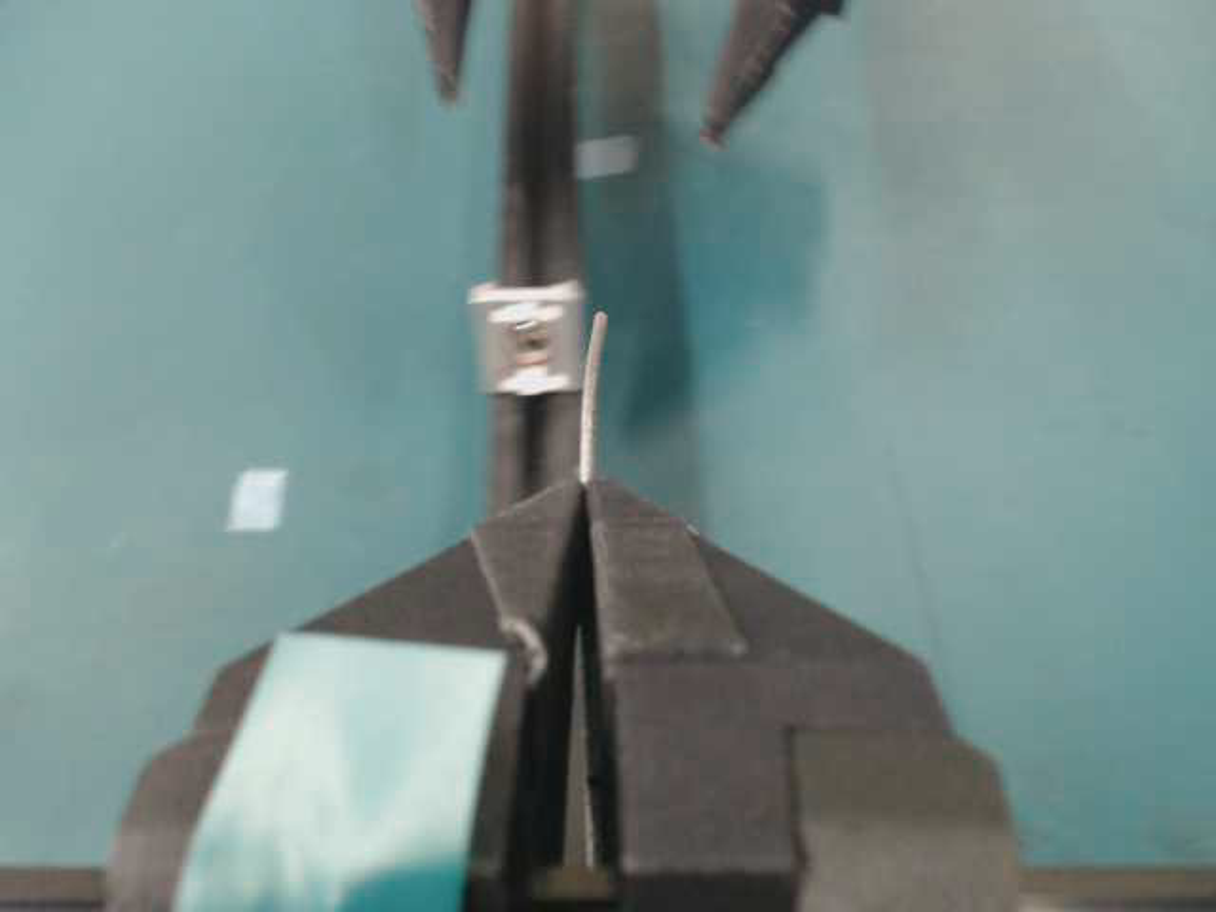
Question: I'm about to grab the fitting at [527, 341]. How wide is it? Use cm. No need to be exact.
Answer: Probably around 2 centimeters.

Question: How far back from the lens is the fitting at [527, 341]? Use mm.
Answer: Somewhere near 246 millimeters.

